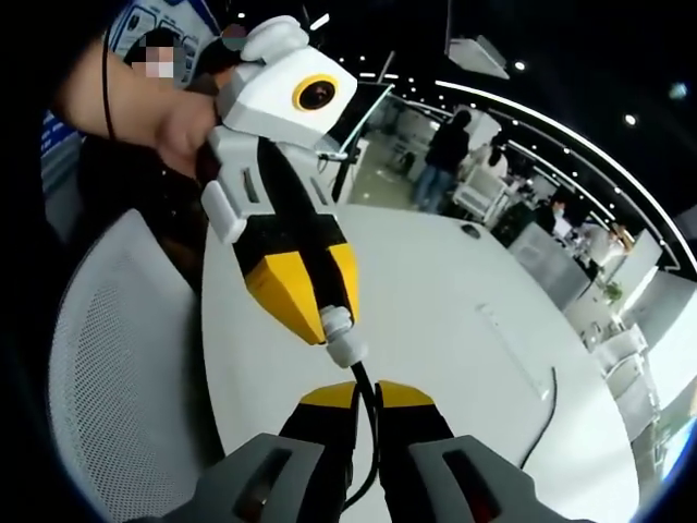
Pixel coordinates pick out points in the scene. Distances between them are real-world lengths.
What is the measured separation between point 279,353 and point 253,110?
0.285 m

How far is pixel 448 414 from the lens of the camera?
28.9 centimetres

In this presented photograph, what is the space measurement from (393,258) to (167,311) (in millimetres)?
483

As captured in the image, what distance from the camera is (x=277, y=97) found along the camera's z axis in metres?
0.093

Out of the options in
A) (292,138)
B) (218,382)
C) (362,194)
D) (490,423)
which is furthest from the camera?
(362,194)

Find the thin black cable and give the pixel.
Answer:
(373,409)

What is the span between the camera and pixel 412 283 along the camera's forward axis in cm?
50.6

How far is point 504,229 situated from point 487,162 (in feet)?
2.808

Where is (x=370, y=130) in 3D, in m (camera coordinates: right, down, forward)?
(0.273, -3.235, 4.596)

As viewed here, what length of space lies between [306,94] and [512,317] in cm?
69.5

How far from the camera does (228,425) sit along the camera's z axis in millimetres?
190

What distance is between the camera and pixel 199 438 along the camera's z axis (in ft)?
0.557

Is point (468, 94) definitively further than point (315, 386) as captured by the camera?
Yes

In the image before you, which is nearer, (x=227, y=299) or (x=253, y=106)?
(x=253, y=106)

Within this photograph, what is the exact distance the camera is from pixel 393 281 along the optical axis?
49.1cm

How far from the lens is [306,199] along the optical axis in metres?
0.129

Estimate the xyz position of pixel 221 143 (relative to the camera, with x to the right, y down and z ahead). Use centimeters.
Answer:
(-7.2, -6.7, 9.2)

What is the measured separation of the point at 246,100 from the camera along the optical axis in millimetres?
83
